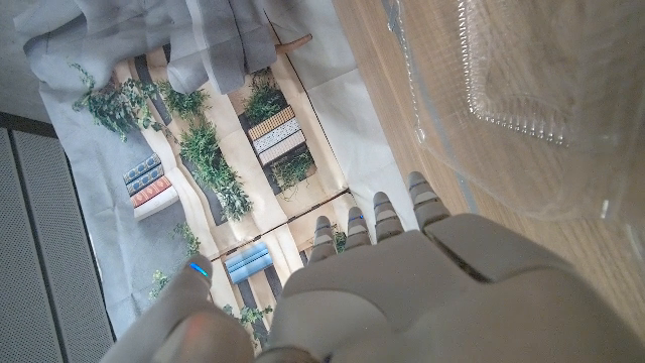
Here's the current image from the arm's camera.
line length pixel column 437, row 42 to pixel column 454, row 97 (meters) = 0.05
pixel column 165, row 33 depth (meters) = 0.62
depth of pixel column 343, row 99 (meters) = 0.55
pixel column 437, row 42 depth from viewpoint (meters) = 0.19
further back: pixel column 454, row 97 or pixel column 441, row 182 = pixel column 441, row 182
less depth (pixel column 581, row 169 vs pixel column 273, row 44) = pixel column 581, row 169
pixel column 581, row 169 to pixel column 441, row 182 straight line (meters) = 0.20
